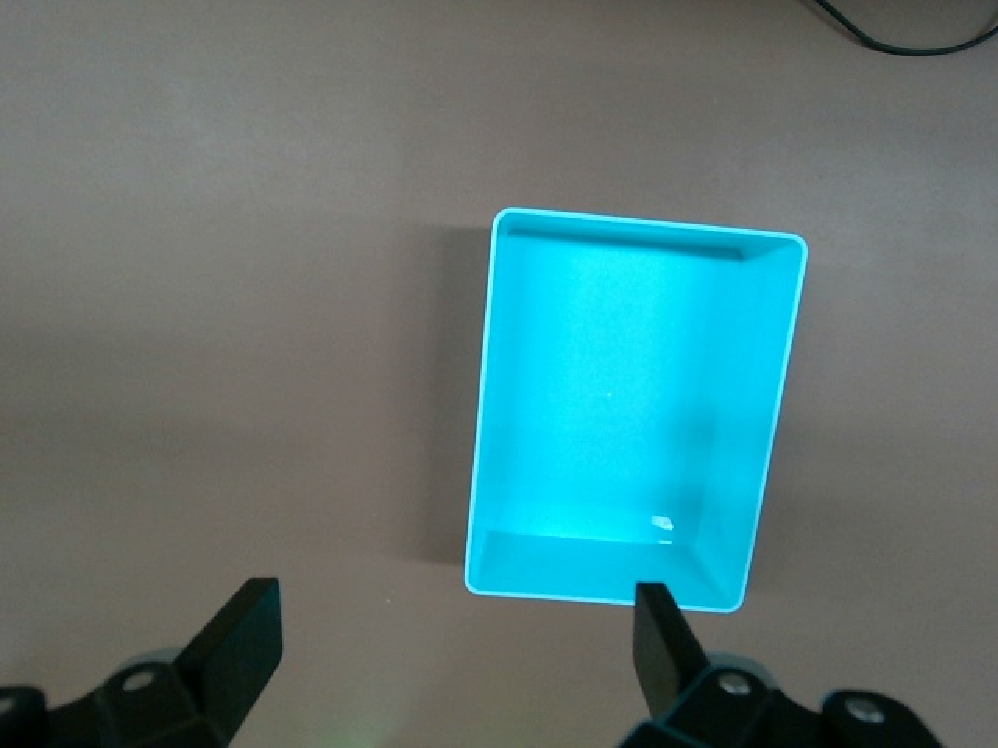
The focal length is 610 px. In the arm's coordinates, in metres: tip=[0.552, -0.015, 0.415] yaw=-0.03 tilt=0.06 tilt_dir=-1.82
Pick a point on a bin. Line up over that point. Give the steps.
Bin: pixel (515, 390)
Spot straight below the gripper: (492, 366)
Error right in the image ≈ 0.022 m
Error up in the image ≈ -0.026 m
Image right, in the arm's axes = (cos(yaw), sin(yaw)) = (cos(-0.03), sin(-0.03)) = (1.000, -0.030)
Image up, in the arm's axes = (-sin(yaw), cos(yaw)) = (0.030, 1.000)
Move = error right × image right + error up × image up = 0.022 × (1.000, -0.030) + (-0.026) × (0.030, 1.000) = (0.021, -0.027) m
New position = tip + move = (0.552, -0.015) + (0.021, -0.027) = (0.573, -0.042) m
Distance to move = √(0.021² + (-0.027)²) = 0.034 m
Lined up before moving (within 0.02 m)? 0.034 ≥ 0.02, so no
